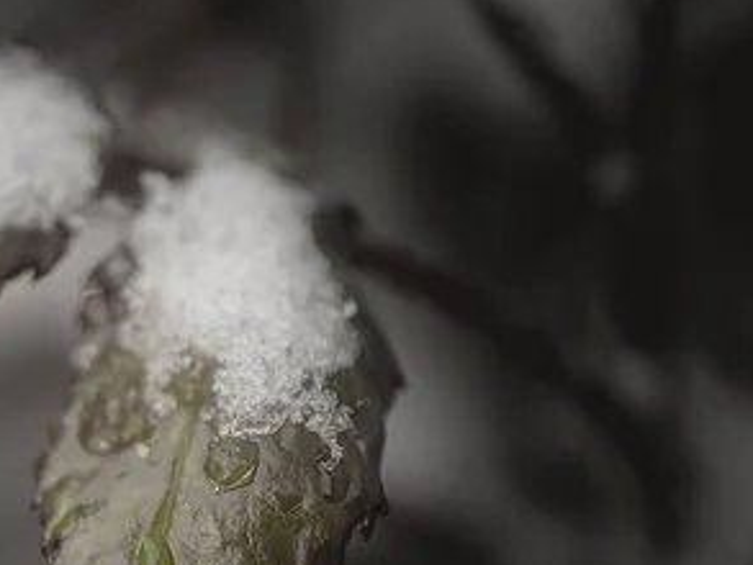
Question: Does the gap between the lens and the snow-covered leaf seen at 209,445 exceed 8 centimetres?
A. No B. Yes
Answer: B

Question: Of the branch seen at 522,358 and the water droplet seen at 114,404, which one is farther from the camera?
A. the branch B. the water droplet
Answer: A

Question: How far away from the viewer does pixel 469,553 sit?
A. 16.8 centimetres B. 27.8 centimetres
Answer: A

